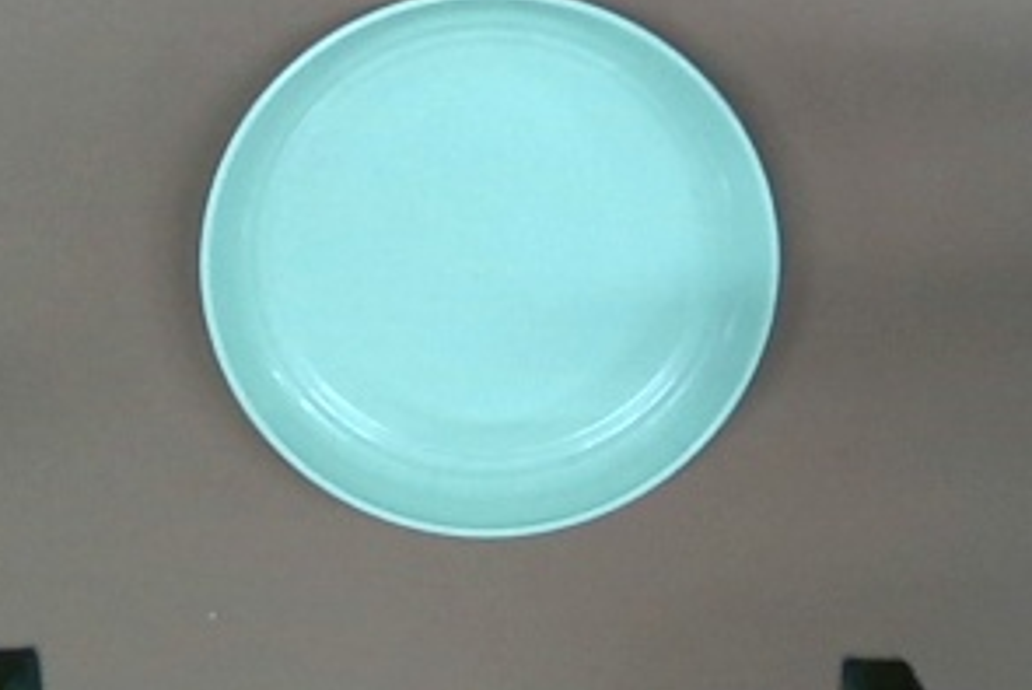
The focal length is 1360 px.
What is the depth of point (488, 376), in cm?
50.2
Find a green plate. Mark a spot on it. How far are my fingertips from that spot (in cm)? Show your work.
Where the fingertips would meet: pixel (454, 688), depth ≈ 16.4 cm
Green plate: pixel (491, 260), depth ≈ 49.1 cm
Forward = object depth − fingertip depth = 49.1 − 16.4 = 32.7 cm
Right of the fingertips ≈ -0.8 cm
Down from the fingertips ≈ -3.6 cm
Distance = √(forward² + right² + down²) = √(32.7² + (-0.8)² + (-3.6)²) = 32.9 cm
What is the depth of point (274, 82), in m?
0.47
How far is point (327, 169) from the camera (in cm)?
47.7
